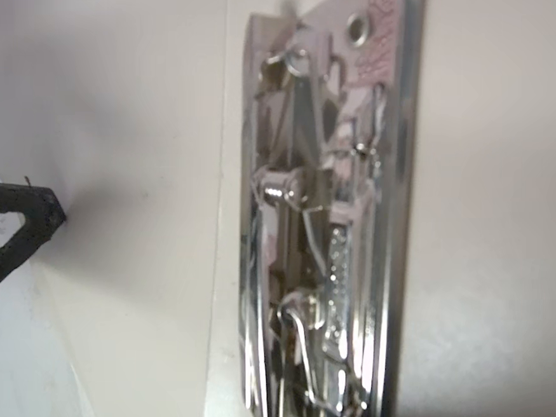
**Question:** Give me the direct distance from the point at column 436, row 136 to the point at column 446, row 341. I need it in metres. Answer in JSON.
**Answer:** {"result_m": 0.034}

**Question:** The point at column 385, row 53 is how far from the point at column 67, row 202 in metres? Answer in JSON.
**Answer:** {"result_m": 0.150}

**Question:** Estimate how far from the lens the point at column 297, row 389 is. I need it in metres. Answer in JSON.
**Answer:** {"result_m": 0.094}

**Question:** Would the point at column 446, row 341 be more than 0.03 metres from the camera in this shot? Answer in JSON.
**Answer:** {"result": true}

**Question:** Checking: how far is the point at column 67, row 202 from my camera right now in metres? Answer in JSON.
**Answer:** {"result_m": 0.180}

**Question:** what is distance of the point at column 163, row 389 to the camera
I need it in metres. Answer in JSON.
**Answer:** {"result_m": 0.131}

